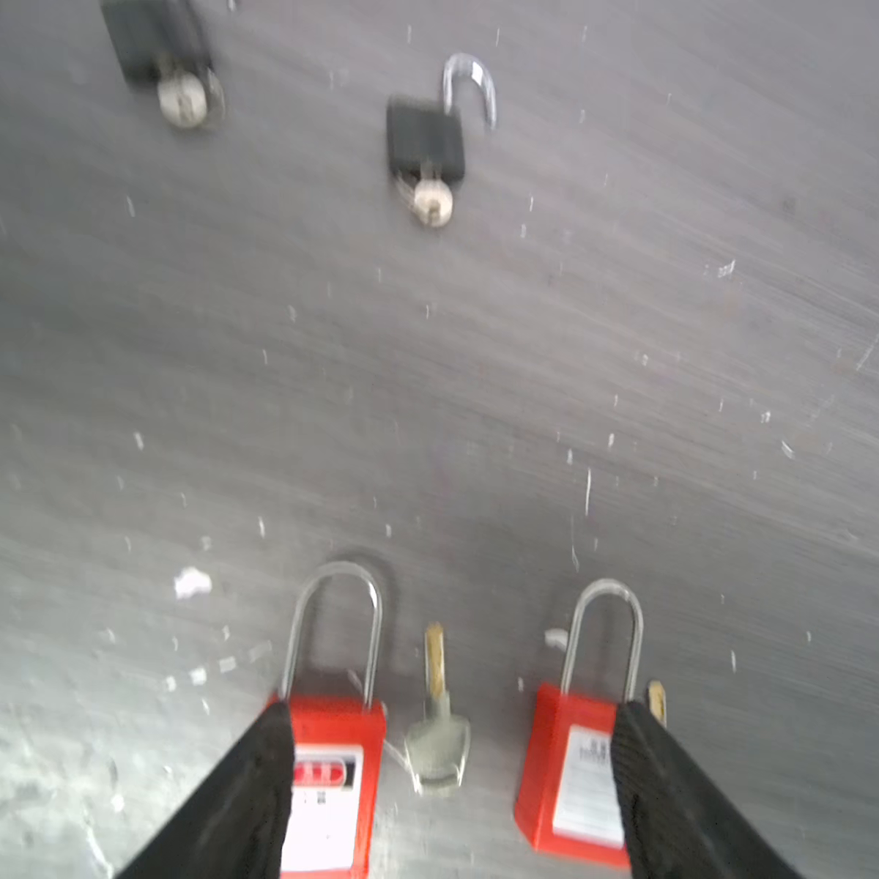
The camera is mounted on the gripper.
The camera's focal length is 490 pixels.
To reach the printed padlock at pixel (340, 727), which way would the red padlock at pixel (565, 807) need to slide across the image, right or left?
left
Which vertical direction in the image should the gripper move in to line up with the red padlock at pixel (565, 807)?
down
